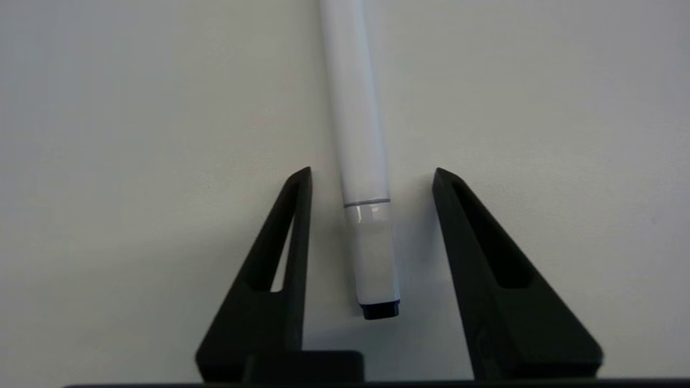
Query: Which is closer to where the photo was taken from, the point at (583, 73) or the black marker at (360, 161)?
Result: the black marker at (360, 161)
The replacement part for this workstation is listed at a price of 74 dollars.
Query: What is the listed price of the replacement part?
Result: The listed price of the replacement part is 74 dollars.
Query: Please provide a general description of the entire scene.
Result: A slender white object resembling a marker, with a dark tip at its near end, lies on a plain, pale surface and extends beyond the top of the view. Two black gripper fingers reach in from the bottom, one on either side of it. No other distinct objects are visible on the surface.
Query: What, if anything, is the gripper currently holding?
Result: The gripper does not appear to be holding anything, as its jaws are open with visible gaps on both sides of the object between them.
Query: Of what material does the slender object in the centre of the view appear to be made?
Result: Smooth, glossy plastic
